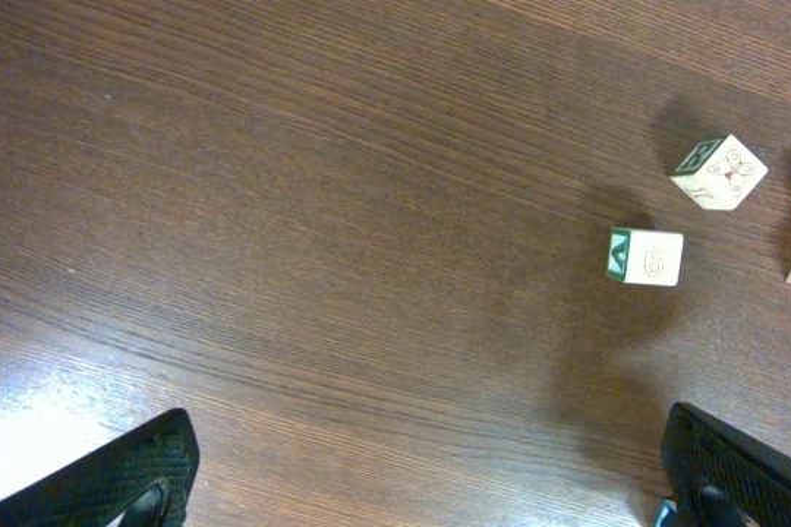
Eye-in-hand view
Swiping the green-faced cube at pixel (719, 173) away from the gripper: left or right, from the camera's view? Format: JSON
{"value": "right"}

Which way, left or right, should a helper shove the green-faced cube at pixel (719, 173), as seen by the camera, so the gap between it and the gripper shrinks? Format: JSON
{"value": "left"}

